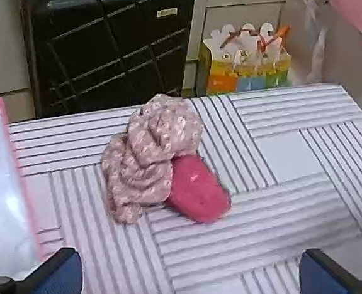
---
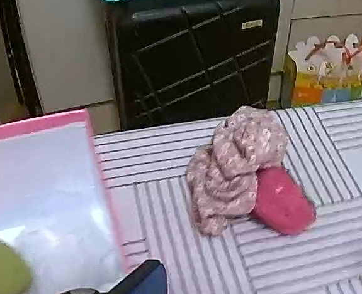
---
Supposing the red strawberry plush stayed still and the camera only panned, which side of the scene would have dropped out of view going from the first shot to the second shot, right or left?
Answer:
Right
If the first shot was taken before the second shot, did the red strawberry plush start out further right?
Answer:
No
